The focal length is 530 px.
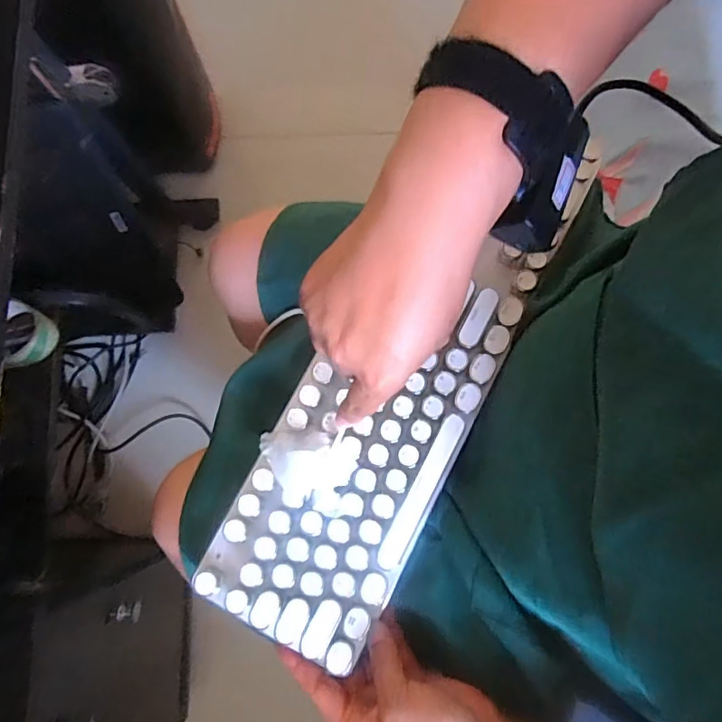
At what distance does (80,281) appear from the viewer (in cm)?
78.7

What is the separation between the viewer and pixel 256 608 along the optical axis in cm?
35.2

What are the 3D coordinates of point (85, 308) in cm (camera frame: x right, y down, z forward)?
(-40.4, -7.8, 78.0)

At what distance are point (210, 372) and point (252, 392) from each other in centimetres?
62.0

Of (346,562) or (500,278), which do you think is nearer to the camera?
(346,562)

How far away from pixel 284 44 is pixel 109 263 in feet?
5.638

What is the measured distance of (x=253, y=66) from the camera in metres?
2.129

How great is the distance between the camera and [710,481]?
201 millimetres

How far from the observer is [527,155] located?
0.235 metres

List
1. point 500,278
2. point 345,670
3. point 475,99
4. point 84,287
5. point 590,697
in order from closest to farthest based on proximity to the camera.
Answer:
point 475,99, point 590,697, point 345,670, point 500,278, point 84,287

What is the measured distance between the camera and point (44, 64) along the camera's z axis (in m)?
0.629

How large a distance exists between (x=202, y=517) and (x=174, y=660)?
529mm

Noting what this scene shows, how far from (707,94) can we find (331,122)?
81.96 inches

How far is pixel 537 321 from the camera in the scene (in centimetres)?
37.9

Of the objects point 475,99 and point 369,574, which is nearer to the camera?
point 475,99

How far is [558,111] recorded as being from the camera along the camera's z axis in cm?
23.2

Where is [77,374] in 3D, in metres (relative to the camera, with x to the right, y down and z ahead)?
(-0.507, 0.023, 0.953)

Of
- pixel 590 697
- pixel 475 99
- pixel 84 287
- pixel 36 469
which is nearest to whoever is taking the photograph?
pixel 475 99

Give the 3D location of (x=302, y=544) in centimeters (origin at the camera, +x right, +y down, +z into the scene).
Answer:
(-3.9, 12.3, 35.9)

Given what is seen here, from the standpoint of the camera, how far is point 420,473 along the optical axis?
0.368 metres

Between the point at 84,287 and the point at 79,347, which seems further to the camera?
the point at 79,347

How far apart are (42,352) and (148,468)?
30.7 cm

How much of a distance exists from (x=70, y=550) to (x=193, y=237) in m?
0.600
